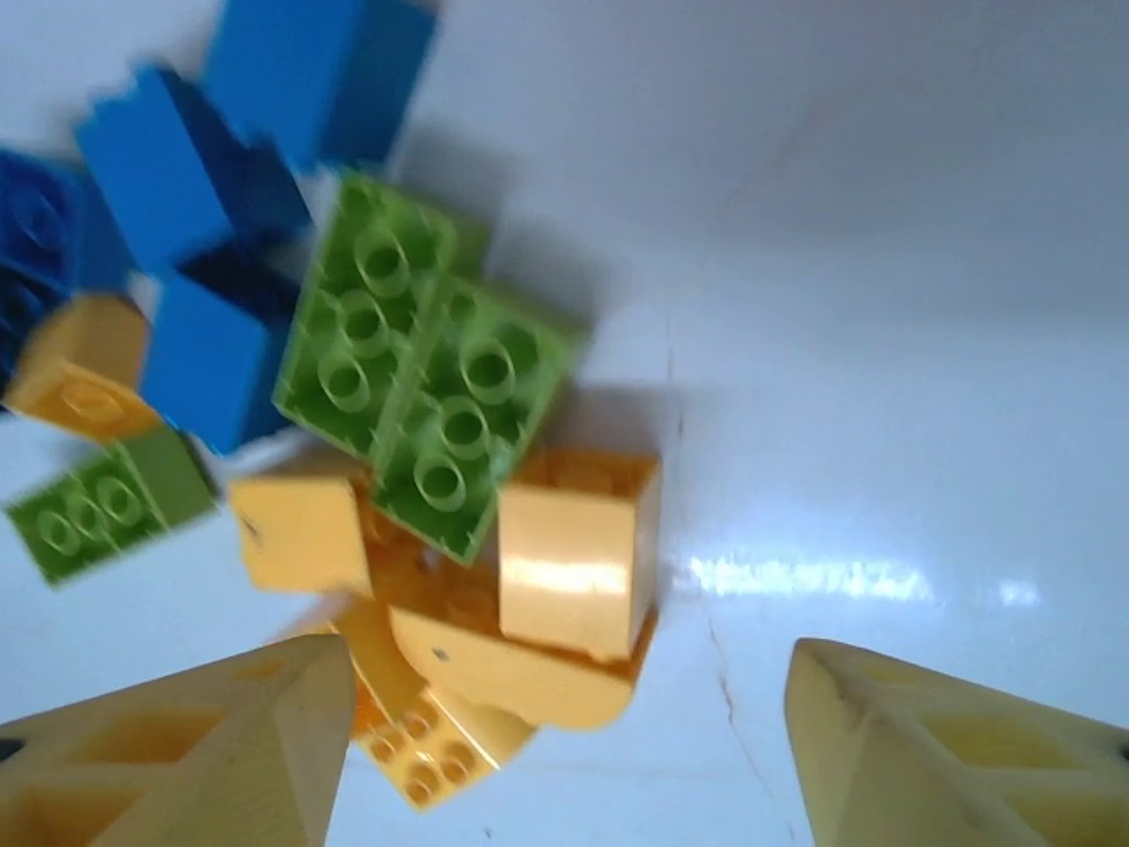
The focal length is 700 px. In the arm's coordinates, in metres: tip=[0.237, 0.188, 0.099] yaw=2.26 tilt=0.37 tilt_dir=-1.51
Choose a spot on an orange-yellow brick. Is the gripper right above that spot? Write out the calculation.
Orange-yellow brick: pixel (574, 556)
Going straight down, the gripper lands at: (658, 503)
Error right in the image: about -0.017 m
Error up in the image: about -0.011 m
Image right, in the arm's axes = (cos(yaw), sin(yaw)) = (cos(2.26), sin(2.26)) = (-0.636, 0.772)
Image up, in the arm's axes = (-sin(yaw), cos(yaw)) = (-0.772, -0.636)
Move = error right * image right + error up * image up = -0.017 * (-0.636, 0.772) + (-0.011) * (-0.772, -0.636) = (0.019, -0.006) m
Target = tip + move = (0.237, 0.188) + (0.019, -0.006) = (0.256, 0.182) m
Length of the move = sqrt(0.019^2 + (-0.006)^2) = 0.01992 m
Lined up (within 0.02 m)? 0.01992 < 0.02, so yes
